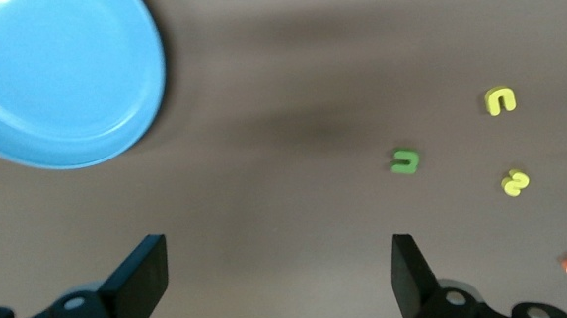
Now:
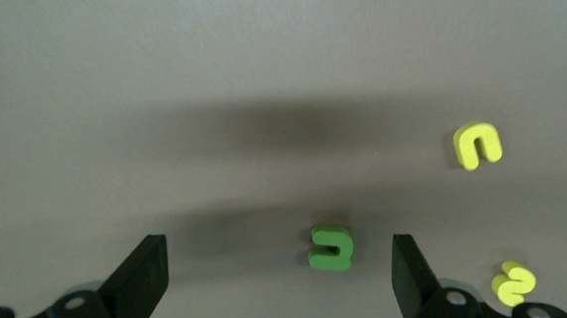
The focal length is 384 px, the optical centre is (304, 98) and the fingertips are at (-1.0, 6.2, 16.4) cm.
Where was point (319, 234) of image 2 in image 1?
[398, 152]
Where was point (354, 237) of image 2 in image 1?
[419, 154]
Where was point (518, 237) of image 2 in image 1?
[521, 156]
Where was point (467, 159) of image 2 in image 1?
[493, 109]
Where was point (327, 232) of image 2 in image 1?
[404, 151]
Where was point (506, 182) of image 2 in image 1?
[516, 123]
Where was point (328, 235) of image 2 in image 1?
[404, 153]
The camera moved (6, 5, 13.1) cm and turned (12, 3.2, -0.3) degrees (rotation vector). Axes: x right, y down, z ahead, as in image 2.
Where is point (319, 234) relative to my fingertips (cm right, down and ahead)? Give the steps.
Match in image 1: (398, 152)
Lens distortion: small
Corrected for the turn = (398, 152) rotated by (-12, -3.2, 0.3) degrees = (379, 237)
Parallax in x = 379 - 319 = 60 px
Pixels from centre = 379 - 304 = 75 px
Depth = (focal length * move right - pixels from centre * move ahead) / parallax = (384 * 6 - 75 * 13.1) / 60 = (2304 - 982.5) / 60 = 1321.5 / 60 = 22.0 cm
Right of the camera = (x - centre x) * depth / focal length = (319 - 304) * 22.0 / 384 = 0.9 cm
Down from the camera = (y - centre y) * depth / focal length = (234 - 98) * 22.0 / 384 = 7.8 cm
Offset = (right, down, depth) - fingertips = (0.9, 7.8, 22.0) - (-1.0, 6.2, 16.4) = (1.9, 1.6, 5.6) cm
If I closed now, would that point be between the fingertips? no
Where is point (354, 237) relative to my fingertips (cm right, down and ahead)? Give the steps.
Match in image 1: (419, 154)
Lens distortion: small
Corrected for the turn = (419, 154) rotated by (-12, -3.2, 0.3) degrees = (401, 239)
Parallax in x = 401 - 354 = 47 px
Pixels from centre = 401 - 304 = 97 px
Depth = (focal length * move right - pixels from centre * move ahead) / parallax = (384 * 6 - 97 * 13.1) / 47 = (2304 - 1270.7) / 47 = 1033.3 / 47 = 22.0 cm
Right of the camera = (x - centre x) * depth / focal length = (354 - 304) * 22.0 / 384 = 2.9 cm
Down from the camera = (y - centre y) * depth / focal length = (237 - 98) * 22.0 / 384 = 8.0 cm
Offset = (right, down, depth) - fingertips = (2.9, 8.0, 22.0) - (-1.0, 6.2, 16.4) = (3.9, 1.8, 5.6) cm
If I closed now, would that point be between the fingertips? no
